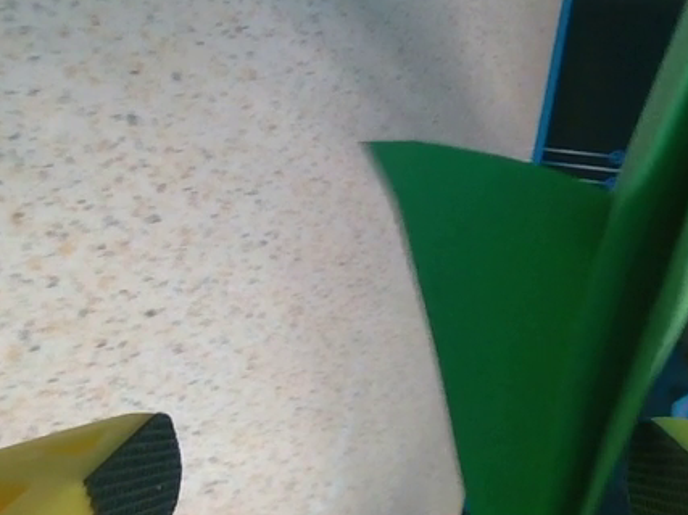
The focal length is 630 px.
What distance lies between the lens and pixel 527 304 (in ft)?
0.391

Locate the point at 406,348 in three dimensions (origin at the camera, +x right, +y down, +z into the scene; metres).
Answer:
(0.049, 0.070, 0.488)

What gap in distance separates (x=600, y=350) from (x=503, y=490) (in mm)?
28

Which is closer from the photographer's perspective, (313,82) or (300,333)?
(313,82)

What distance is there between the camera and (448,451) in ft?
2.067

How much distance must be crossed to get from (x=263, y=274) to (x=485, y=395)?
0.681 ft

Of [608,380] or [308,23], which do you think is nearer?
[608,380]

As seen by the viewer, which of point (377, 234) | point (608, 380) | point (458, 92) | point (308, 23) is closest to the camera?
point (608, 380)

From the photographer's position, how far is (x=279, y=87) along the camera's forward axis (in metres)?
0.291

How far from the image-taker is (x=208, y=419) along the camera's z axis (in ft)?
0.957

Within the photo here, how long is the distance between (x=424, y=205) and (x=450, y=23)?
369mm

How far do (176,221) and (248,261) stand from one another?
0.052 meters

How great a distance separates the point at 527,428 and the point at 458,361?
0.017m

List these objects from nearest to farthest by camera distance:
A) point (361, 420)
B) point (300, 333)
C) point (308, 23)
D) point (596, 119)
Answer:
point (308, 23)
point (300, 333)
point (361, 420)
point (596, 119)

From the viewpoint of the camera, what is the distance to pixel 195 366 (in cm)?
27.7

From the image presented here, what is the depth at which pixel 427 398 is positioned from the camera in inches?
21.62

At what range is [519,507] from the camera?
100 millimetres

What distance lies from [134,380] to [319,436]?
6.52 inches

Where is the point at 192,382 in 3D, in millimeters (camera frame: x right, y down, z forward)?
(-64, 53, 277)

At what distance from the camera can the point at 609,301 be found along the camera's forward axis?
9.5 cm

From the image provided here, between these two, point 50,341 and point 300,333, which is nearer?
point 50,341

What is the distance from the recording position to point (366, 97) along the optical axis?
0.365m

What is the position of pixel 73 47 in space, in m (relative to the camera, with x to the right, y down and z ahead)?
(-0.085, -0.066, 0.198)
